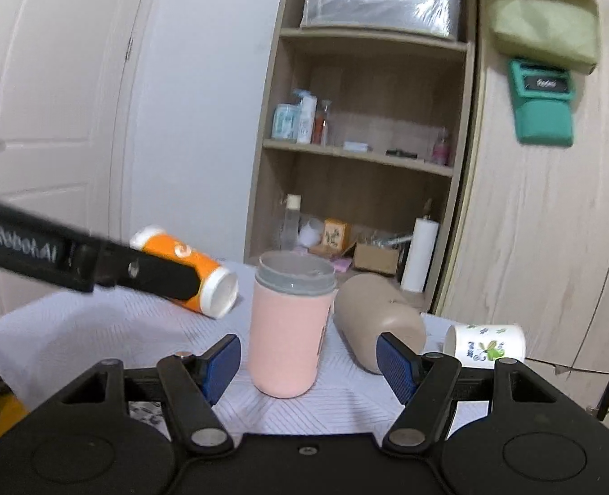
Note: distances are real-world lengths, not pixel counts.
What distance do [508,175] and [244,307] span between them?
1.839 ft

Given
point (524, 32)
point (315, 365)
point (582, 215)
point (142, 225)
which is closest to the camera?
point (315, 365)

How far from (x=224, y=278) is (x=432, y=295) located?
1.812ft

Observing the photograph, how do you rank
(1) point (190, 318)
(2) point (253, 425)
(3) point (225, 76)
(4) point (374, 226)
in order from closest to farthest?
(2) point (253, 425) < (1) point (190, 318) < (4) point (374, 226) < (3) point (225, 76)

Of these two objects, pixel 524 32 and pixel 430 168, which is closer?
pixel 524 32

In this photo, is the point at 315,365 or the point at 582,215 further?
the point at 582,215

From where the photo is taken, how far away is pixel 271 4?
1056 millimetres

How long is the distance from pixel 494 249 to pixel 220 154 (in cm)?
103.3

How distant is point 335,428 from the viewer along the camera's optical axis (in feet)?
0.779

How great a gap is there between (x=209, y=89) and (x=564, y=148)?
1.233 m

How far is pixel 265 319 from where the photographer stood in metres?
0.246

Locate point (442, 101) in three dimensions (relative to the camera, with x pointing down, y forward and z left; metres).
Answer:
(-0.445, 0.879, -0.413)

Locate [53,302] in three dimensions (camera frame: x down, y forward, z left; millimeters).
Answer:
(65, 332, 319)

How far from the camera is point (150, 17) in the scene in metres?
1.188

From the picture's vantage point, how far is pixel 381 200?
1.009 m

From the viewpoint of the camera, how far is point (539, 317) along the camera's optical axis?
0.594 meters

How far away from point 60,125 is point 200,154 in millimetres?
615

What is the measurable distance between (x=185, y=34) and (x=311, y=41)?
31.13 inches

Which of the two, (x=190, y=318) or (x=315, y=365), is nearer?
(x=315, y=365)

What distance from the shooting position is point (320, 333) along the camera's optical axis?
25.7cm

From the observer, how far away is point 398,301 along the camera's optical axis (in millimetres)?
321

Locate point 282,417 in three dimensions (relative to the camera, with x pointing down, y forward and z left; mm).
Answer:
(136, 242, 18)

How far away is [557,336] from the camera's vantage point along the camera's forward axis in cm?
58.2
